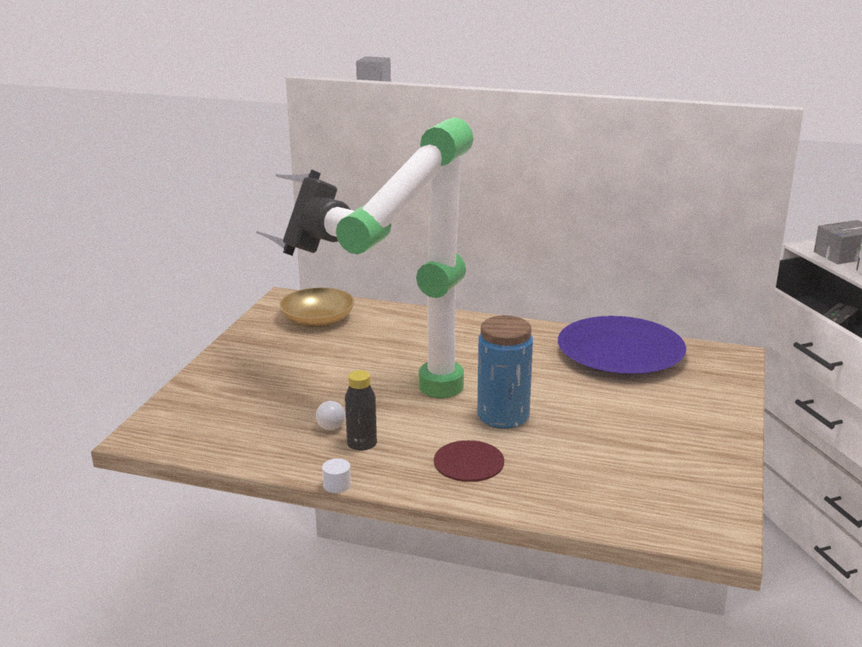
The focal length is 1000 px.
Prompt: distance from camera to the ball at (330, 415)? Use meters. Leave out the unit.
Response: 1.4

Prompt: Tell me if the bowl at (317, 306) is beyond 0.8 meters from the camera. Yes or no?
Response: Yes.

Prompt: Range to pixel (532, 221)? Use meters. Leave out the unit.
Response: 1.9

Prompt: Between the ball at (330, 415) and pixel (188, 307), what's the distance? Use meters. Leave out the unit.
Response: 2.2

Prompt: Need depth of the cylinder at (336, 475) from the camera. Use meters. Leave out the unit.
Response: 1.3

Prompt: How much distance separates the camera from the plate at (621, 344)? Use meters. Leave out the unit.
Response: 1.7

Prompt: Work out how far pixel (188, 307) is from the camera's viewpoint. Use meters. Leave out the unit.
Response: 3.5

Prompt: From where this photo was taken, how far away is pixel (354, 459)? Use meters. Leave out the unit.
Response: 1.4

